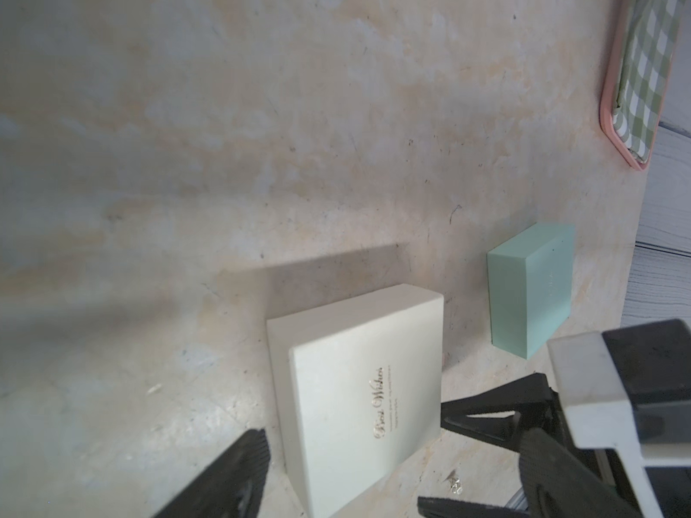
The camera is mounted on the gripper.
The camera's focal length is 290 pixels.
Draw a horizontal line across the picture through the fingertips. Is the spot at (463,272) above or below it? above
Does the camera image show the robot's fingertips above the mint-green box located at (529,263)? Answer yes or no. no
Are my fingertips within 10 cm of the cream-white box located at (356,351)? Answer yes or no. yes
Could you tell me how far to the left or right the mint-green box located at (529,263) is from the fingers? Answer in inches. 4.6 in right
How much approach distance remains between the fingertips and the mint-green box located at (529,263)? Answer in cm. 15.1 cm
